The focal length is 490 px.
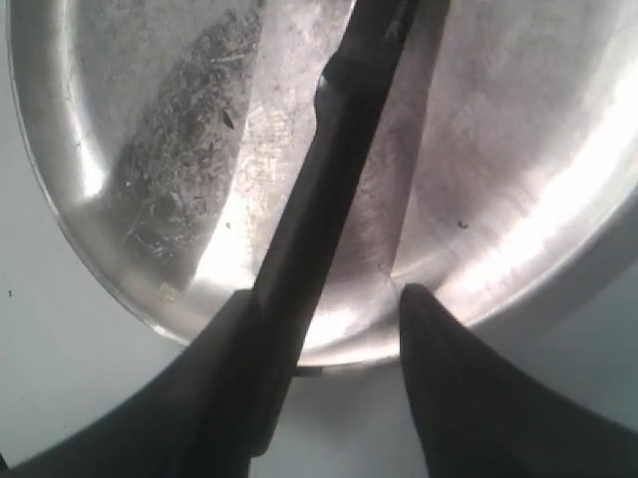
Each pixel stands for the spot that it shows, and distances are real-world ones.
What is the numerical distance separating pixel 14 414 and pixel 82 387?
0.173 ft

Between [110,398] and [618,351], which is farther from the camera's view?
[110,398]

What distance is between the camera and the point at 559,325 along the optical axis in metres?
0.131

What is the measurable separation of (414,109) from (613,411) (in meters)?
0.097

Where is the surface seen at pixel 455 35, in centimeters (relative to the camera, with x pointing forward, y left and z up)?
(14.3, -3.9, 5.3)

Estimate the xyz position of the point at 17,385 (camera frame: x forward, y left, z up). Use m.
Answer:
(0.245, 0.149, -0.082)

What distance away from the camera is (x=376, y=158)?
0.154m

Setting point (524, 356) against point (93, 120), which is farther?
point (93, 120)

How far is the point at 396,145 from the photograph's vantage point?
5.96 inches

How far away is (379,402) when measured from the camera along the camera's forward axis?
15.6 centimetres

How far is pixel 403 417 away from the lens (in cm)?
15.2

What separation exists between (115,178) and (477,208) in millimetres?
147

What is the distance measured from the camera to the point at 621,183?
4.83 inches

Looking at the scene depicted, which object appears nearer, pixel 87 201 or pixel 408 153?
pixel 408 153

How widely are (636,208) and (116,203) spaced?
0.183 m

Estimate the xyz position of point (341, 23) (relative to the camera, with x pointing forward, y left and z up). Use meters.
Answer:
(0.157, -0.007, 0.062)

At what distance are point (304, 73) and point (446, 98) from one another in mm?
48

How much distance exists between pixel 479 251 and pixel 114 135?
154mm

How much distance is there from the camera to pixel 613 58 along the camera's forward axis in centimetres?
12.5

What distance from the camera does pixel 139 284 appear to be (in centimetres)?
19.8

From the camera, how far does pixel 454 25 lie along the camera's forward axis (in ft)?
0.468
